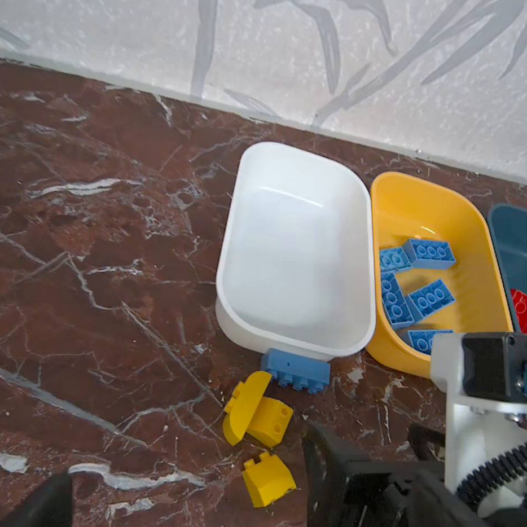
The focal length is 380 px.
Would a 17 mm gap between the fingers be too small for the yellow lego located at <269, 481>?
A) No
B) Yes
Answer:
B
The yellow tub located at <424, 210> remains still. In the picture, must the blue lego located at <299, 372> travel down or up to get to it?
A) up
B) down
Answer:
A
Horizontal direction for moving the yellow tub located at <424, 210> to the yellow lego located at <269, 481>? (left/right)
A) left
B) right
Answer:
A
